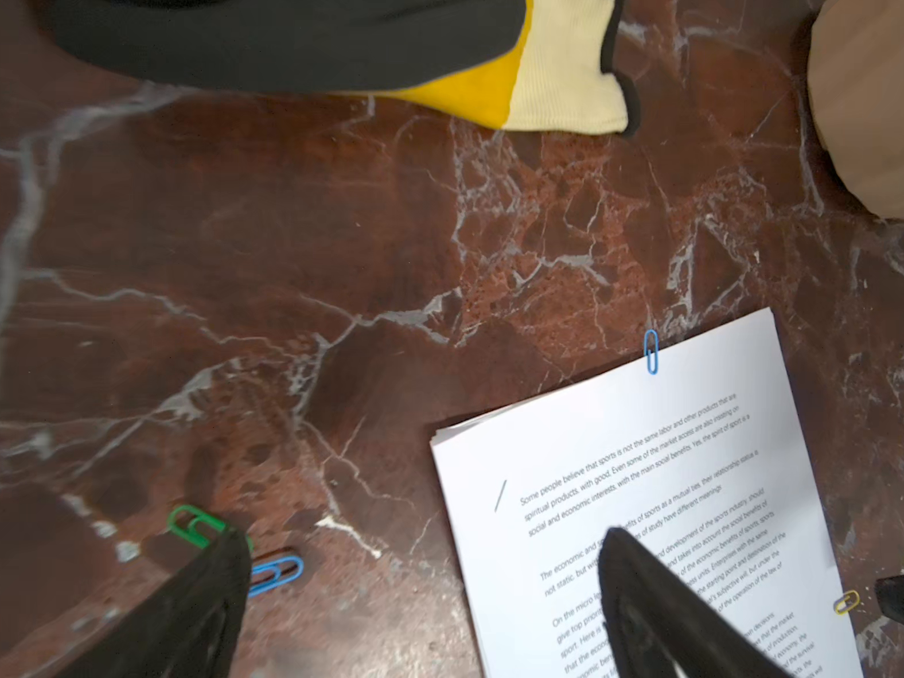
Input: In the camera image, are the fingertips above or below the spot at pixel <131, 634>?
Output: In the camera image, the fingertips are above the spot at pixel <131, 634>.
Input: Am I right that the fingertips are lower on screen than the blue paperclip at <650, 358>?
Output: Yes.
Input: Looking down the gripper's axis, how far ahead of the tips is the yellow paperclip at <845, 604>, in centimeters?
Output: Approximately 6.8 cm.
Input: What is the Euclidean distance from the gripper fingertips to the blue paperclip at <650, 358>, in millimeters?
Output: approx 153 mm
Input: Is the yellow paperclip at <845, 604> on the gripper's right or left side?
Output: It's right for the yellow paperclip at <845, 604>.
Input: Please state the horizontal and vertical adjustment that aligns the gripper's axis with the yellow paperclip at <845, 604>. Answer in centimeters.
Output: Move 24.2 cm right and 14.2 cm down.
